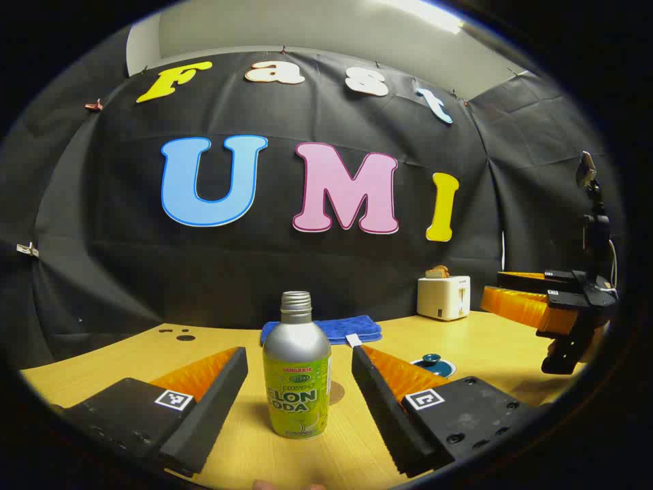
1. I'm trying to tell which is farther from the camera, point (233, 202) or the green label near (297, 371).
Looks like point (233, 202).
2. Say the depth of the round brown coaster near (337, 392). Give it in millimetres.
I'd estimate 251 millimetres.
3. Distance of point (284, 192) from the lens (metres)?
I'd estimate 0.589 metres.
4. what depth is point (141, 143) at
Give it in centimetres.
Depth: 49.1 centimetres.
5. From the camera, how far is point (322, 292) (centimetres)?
Its depth is about 61.9 centimetres.
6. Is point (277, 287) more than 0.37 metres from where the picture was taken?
Yes.
